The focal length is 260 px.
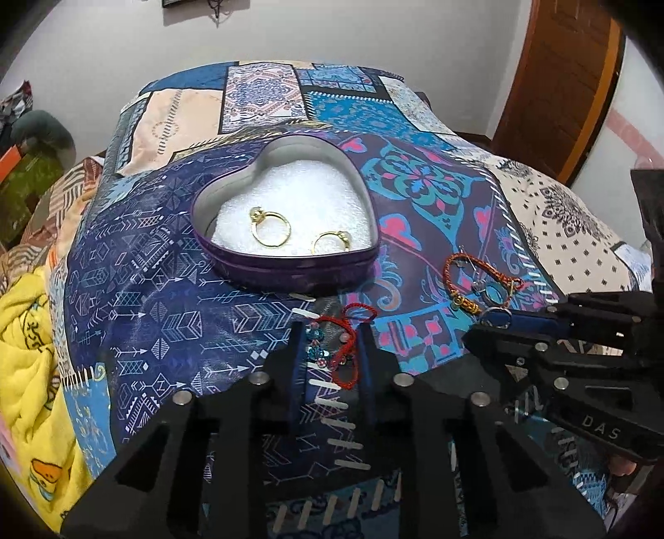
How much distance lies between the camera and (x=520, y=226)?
0.20 meters

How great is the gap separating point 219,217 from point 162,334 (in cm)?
7.1

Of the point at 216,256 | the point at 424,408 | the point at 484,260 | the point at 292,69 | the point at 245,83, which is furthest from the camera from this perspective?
the point at 292,69

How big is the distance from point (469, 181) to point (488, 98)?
6.738ft

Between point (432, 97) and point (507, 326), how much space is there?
5.887ft

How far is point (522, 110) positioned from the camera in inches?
48.63

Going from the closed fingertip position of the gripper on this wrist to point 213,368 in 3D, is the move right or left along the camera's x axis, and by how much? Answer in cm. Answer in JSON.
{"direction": "left", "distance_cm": 5.6}

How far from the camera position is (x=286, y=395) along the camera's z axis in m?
0.07

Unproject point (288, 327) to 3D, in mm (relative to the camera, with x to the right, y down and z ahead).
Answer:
(-22, 29, 122)

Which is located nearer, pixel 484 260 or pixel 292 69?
pixel 484 260

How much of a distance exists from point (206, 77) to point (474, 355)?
0.69m

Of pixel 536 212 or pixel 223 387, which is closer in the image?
pixel 223 387

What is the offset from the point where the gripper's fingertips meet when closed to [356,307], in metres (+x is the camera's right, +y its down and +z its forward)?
(0.012, -0.013, 0.002)

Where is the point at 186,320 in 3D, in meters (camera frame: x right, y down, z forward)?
(-0.076, 0.028, 0.115)

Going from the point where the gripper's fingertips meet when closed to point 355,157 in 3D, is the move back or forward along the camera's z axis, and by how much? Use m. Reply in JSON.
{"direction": "forward", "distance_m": 0.058}

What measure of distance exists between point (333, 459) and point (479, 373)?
9.1cm

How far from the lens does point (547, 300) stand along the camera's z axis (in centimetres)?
16.0

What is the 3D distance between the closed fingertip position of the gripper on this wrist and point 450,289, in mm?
81

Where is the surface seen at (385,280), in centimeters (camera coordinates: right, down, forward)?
(3.1, 0.8, 14.7)

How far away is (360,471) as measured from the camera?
0.258 feet

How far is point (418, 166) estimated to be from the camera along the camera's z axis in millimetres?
202

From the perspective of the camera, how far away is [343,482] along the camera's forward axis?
7.5 centimetres

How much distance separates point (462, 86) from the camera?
1298mm

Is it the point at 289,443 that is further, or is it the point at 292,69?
the point at 292,69

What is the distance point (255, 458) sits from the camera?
48 millimetres

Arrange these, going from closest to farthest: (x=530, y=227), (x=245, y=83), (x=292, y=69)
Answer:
(x=530, y=227), (x=245, y=83), (x=292, y=69)

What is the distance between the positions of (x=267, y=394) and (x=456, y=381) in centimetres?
9.6
